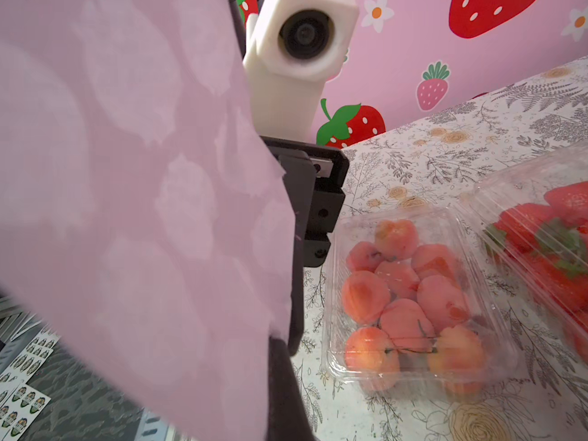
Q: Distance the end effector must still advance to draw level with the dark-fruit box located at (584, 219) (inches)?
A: 6.0 in
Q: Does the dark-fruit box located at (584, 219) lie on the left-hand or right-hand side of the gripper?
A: Right
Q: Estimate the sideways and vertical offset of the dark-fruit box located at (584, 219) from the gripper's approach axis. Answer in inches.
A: 10.4 in to the right; 1.8 in down
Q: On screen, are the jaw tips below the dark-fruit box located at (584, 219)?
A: Yes
